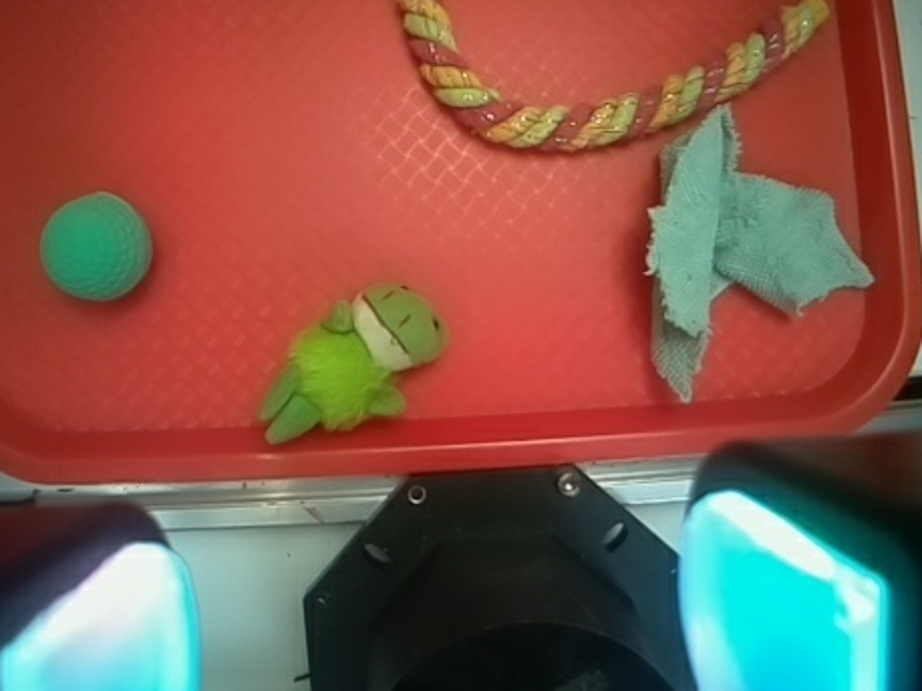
Input: To get the teal cloth @ x=727, y=248 onto the yellow-green plush toy, is the required image direction down or up?
Output: down
Input: which direction does the green ball have to move sideways to be centered in the pic?
Output: right
Input: What vertical direction in the picture is the red tray @ x=196, y=27 from the yellow-green plush toy, up or down?
Output: up
